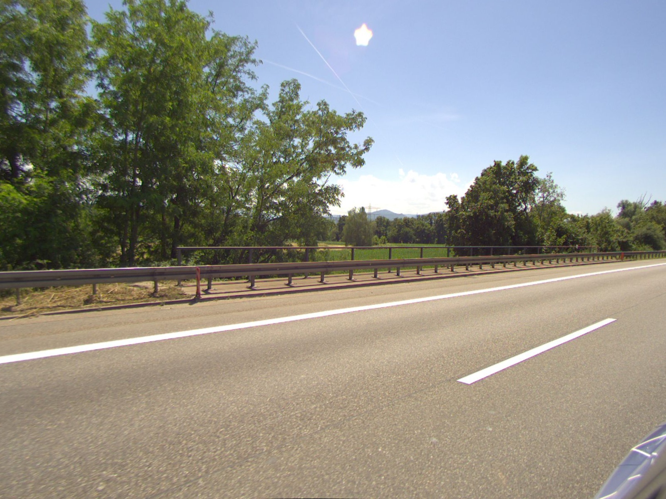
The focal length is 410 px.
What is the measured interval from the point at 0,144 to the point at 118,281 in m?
9.68

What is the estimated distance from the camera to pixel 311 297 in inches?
414

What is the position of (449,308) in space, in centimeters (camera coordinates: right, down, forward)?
(259, 127, 935)

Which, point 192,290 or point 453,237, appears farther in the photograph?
point 453,237

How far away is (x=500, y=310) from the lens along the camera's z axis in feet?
29.9

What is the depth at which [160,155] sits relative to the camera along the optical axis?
50.3ft

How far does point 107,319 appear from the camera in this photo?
7167 millimetres

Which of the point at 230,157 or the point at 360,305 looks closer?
the point at 360,305

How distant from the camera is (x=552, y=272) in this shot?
65.8 feet

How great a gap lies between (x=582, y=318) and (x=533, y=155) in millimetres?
42469

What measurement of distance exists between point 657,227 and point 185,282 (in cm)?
7701

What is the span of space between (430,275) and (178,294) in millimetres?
9878

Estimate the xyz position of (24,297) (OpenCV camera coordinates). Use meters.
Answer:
(-6.66, 1.00, 8.63)

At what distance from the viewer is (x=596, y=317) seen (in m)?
8.59

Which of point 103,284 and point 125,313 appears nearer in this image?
point 125,313

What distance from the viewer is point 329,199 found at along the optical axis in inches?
701

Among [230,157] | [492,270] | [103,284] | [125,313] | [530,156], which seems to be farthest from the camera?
[530,156]

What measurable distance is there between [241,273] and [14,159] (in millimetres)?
10478

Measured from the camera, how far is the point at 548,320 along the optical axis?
8.12 metres

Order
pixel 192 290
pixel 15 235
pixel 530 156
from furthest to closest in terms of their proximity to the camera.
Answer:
1. pixel 530 156
2. pixel 15 235
3. pixel 192 290

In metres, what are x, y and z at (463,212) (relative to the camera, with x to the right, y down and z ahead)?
(12.33, -3.40, 39.92)

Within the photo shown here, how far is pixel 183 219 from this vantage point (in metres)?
18.4

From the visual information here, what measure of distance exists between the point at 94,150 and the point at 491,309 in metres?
14.3
